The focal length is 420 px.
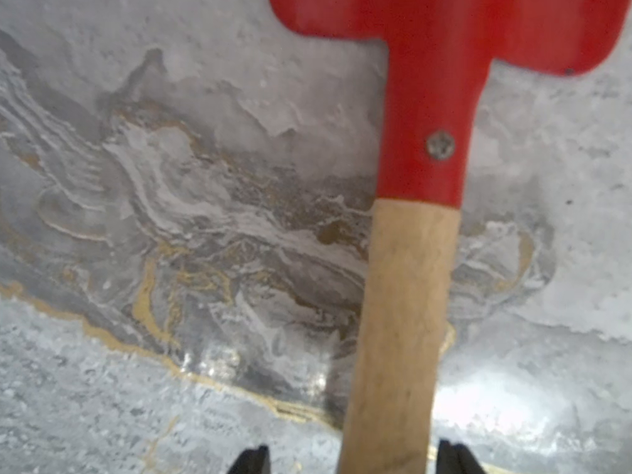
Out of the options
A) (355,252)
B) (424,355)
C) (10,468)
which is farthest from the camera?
(10,468)

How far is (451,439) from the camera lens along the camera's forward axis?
0.365 ft

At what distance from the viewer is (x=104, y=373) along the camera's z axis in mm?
112

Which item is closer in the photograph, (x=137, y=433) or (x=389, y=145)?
(x=389, y=145)

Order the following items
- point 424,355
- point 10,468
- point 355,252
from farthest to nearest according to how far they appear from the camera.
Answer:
point 10,468 > point 355,252 > point 424,355

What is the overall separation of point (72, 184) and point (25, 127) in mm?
14

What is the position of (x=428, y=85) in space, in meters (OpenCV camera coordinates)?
(0.021, -0.026, 0.075)

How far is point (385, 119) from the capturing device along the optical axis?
81mm

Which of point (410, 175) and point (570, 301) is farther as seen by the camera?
point (570, 301)

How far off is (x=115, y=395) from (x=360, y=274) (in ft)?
0.227

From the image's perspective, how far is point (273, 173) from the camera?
0.306 ft

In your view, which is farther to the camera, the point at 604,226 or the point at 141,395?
the point at 141,395

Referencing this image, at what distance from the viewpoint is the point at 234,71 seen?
0.287 feet

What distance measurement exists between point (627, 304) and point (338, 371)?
0.237ft

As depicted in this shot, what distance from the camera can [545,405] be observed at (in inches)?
4.20

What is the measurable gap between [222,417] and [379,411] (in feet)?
0.177

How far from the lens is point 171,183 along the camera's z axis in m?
0.096

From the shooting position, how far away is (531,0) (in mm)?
78

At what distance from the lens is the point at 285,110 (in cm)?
8.9

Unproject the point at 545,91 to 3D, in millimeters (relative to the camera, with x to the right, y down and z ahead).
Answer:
(48, -29, 84)

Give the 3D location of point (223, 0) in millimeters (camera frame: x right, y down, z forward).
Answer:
(-18, -44, 84)

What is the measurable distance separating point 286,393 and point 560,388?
0.070 m

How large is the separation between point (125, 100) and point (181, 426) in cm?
7.7
